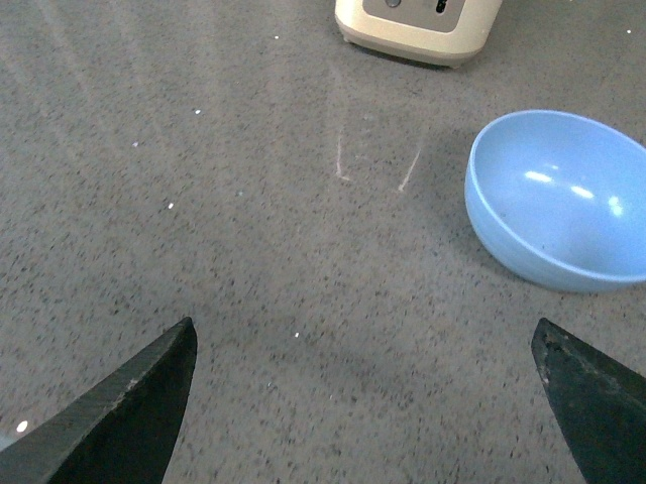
What's the horizontal offset of the blue bowl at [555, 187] from the tool tip in this view in cm? A rough figure will do. Answer in JSON. Positive means left.

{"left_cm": -17}

How much more must the gripper move forward for its fingers to be level with the blue bowl in cm? A rough figure will do. Answer in JSON.

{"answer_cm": 21}

